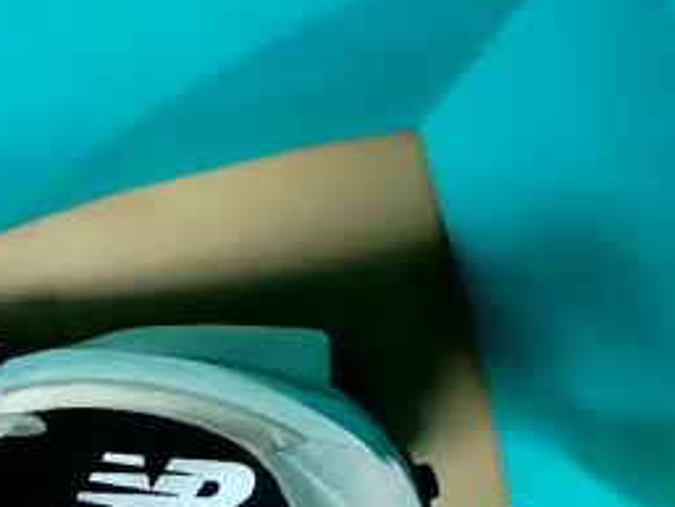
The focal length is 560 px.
viewer distance to the surface at [292, 206]:
20 centimetres
measured depth of the surface at [487, 482]:
20 centimetres
camera depth of the surface at [122, 187]:
18 centimetres
